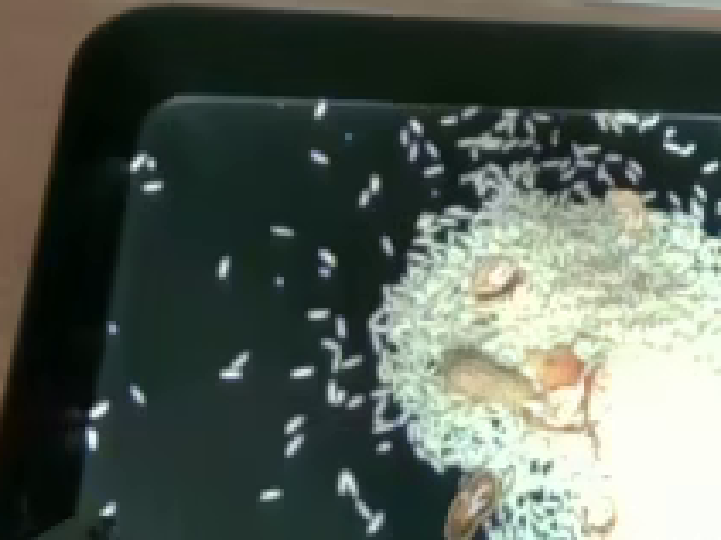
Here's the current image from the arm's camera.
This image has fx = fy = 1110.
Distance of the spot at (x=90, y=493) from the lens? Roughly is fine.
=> roughly 34 cm
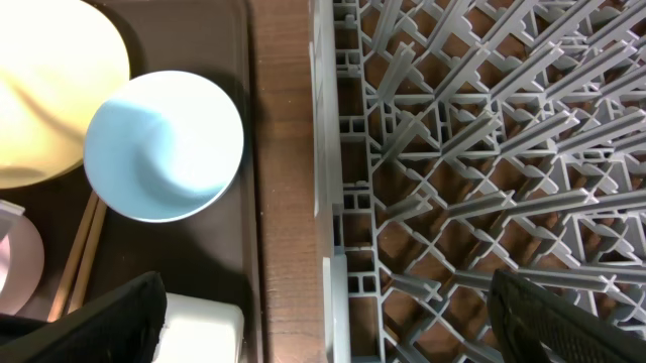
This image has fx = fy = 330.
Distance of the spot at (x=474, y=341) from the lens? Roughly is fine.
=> roughly 26 cm
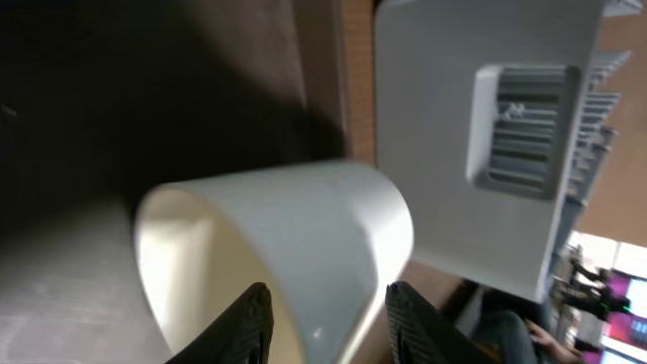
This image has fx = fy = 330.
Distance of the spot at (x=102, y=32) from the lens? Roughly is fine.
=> roughly 9 cm
